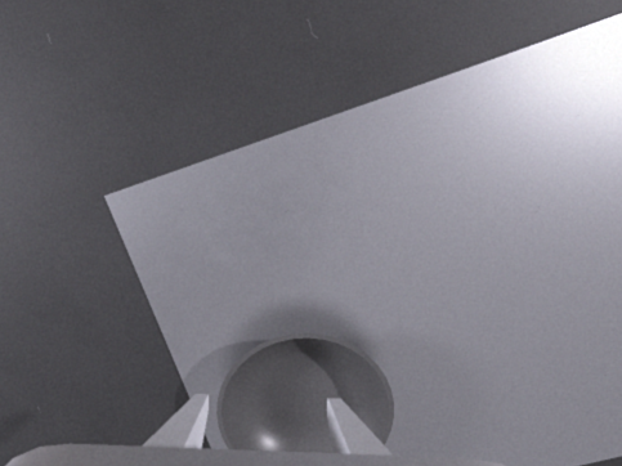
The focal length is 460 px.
* **sideways and up-down TCP shift to point (269, 412):** Right 0.0 cm / down 9.2 cm
* **the bowl at pixel (296, 393) offset from the jaw tips along pointing direction:** 14.3 cm
* **TCP lateral offset to the bowl at pixel (296, 393):** Right 1.8 cm
